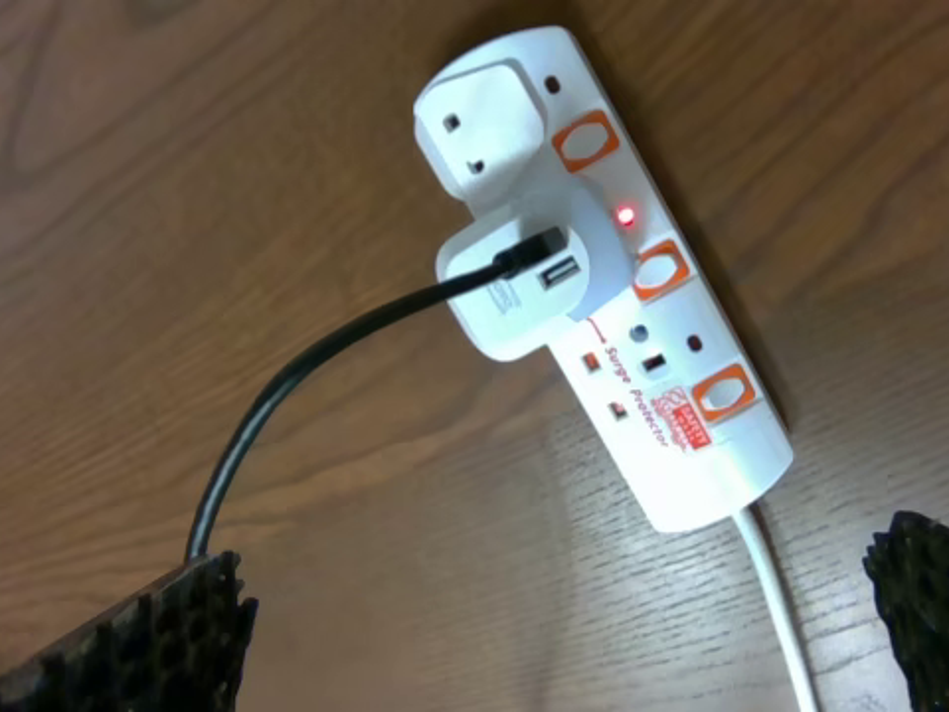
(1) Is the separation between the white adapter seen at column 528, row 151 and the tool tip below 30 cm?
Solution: yep
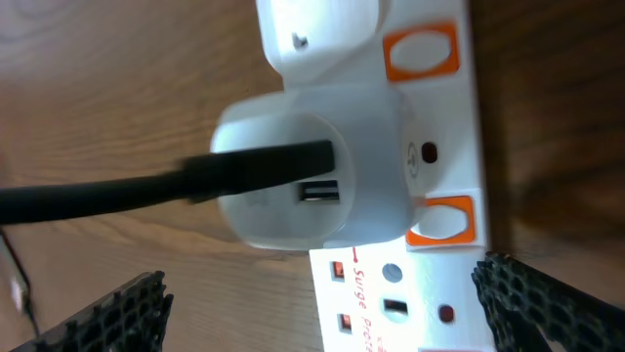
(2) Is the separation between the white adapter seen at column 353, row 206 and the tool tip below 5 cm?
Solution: yep
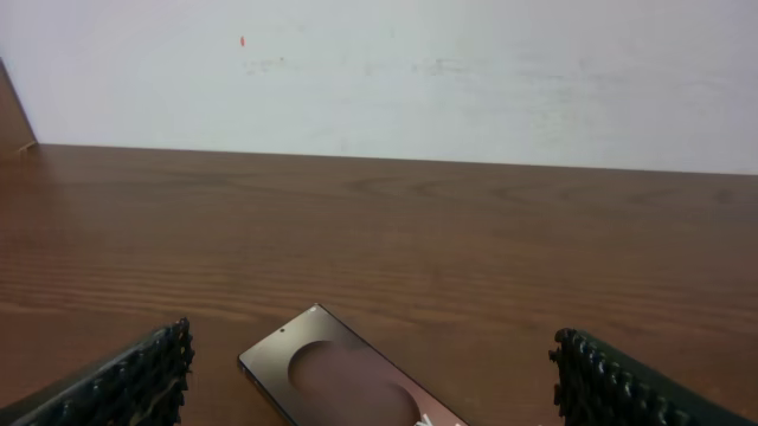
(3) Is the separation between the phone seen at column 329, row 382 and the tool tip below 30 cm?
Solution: yep
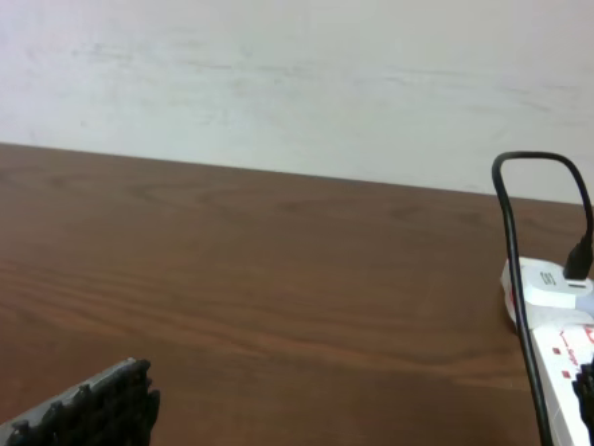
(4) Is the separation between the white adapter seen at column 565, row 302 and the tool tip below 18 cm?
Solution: nope
